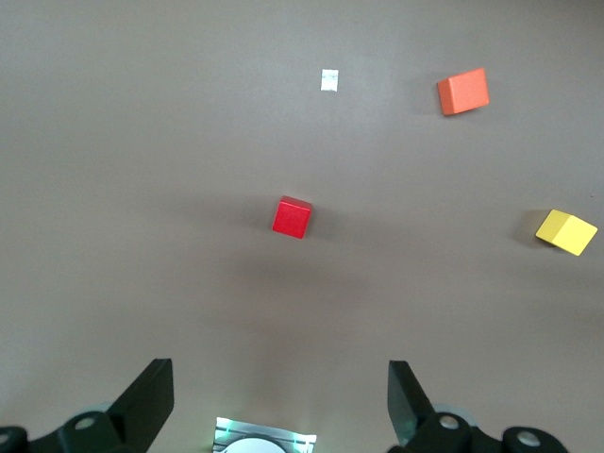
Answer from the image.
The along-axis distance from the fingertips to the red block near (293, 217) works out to 0.402 meters.
